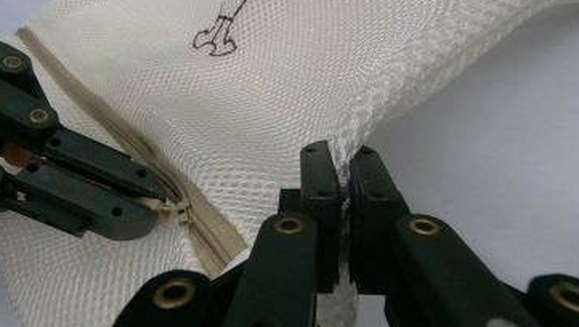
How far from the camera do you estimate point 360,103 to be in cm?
11.1

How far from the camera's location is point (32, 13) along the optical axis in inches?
13.66

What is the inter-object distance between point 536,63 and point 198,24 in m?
0.215

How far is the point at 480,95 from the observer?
6.65 inches

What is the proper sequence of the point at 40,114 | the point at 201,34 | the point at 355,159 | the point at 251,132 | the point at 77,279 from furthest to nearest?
1. the point at 201,34
2. the point at 251,132
3. the point at 77,279
4. the point at 40,114
5. the point at 355,159

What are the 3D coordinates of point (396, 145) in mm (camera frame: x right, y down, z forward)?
(52, -9, 166)

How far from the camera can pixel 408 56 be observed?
0.111 metres

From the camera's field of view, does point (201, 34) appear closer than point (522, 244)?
No

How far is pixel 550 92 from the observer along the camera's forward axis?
0.160m

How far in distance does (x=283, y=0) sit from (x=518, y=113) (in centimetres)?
15.4

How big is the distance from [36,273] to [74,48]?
0.618 feet

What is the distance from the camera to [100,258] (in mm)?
158

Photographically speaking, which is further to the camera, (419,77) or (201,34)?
(201,34)

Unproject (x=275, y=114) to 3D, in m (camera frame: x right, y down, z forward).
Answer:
(-0.008, -0.027, 0.194)

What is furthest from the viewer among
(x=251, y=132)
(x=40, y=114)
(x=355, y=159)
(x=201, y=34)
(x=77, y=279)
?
(x=201, y=34)

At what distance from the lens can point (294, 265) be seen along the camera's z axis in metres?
0.061

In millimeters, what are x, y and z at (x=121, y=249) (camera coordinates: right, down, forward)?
(-72, 37, 153)

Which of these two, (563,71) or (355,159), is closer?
(355,159)

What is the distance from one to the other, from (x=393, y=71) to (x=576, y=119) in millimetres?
105

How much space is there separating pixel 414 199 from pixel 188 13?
0.709 ft

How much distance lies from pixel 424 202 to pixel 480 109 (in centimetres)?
5.8

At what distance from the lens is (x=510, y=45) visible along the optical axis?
0.180 metres

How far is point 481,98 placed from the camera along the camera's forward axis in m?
0.168
